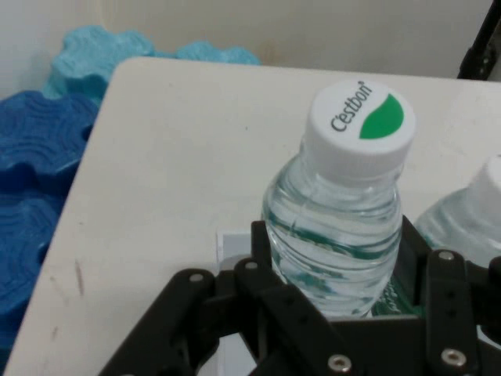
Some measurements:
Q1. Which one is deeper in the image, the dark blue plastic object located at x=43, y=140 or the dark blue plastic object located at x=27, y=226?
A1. the dark blue plastic object located at x=43, y=140

